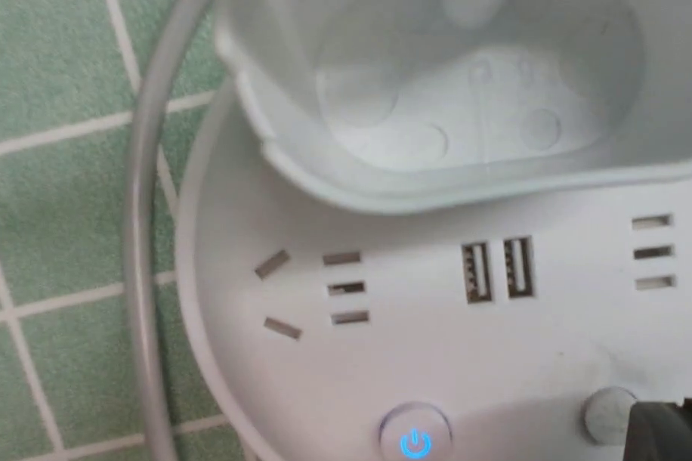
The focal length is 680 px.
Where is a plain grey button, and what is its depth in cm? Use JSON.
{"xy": [604, 413], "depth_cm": 14.7}
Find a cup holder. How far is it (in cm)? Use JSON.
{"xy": [464, 97], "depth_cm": 13.8}
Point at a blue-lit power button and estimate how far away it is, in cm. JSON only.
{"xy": [414, 442], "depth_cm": 14.6}
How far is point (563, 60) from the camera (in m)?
0.137
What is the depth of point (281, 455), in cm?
15.2
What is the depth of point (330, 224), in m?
0.140
